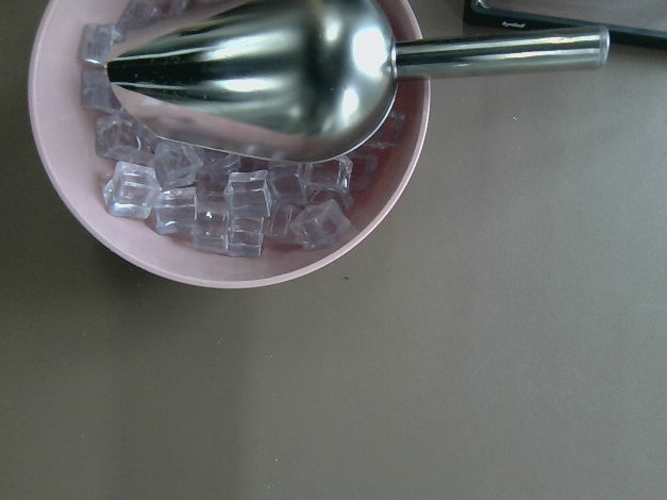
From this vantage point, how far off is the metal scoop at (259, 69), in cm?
23.6 centimeters.

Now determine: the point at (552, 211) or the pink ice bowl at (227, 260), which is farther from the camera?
The point at (552, 211).

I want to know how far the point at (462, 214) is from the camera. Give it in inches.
13.7 inches.

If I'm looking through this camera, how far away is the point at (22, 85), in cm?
33.7 centimeters.

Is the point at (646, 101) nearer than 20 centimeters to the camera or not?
Nope.

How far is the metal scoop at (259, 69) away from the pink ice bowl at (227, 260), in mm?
109 millimeters.

